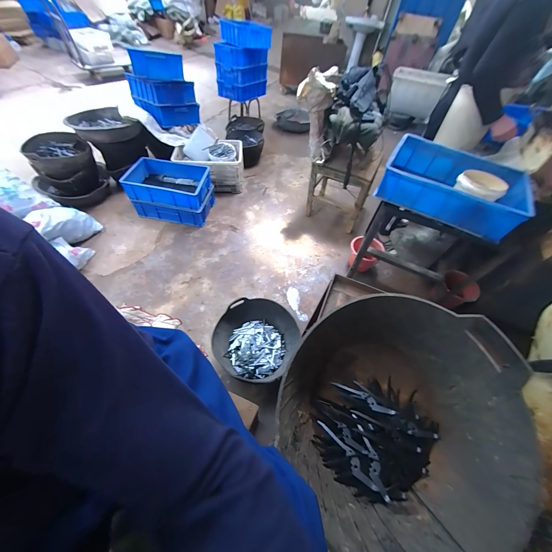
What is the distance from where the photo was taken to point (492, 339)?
41.8 cm

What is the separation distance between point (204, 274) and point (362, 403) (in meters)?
1.297

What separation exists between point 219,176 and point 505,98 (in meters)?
1.880

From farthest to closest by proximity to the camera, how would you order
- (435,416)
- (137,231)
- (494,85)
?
(137,231)
(494,85)
(435,416)

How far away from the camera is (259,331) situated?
1.288 m

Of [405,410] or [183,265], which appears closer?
[405,410]

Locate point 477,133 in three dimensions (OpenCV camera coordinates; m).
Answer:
(1.002, -0.712, 1.169)

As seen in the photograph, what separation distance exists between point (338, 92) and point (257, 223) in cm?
101.7

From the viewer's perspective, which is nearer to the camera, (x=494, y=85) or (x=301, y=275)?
(x=494, y=85)

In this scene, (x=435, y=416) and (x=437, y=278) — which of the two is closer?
(x=435, y=416)

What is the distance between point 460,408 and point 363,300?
309 millimetres

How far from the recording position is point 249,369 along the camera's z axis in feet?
3.868

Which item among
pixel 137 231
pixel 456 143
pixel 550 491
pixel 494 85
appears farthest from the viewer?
pixel 137 231

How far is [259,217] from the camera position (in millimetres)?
2019

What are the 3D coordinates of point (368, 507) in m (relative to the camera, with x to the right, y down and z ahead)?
(0.173, 0.432, 0.437)

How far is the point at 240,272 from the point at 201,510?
147.6 centimetres

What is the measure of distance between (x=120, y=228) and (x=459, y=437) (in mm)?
2232

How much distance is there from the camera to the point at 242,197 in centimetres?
220.2

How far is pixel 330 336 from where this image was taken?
0.547 metres

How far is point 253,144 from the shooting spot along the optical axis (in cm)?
240.1

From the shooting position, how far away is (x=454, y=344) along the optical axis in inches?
18.61

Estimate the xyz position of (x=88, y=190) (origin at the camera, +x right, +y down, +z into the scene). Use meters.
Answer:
(-1.497, -0.686, 1.875)

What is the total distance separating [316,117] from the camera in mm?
1361
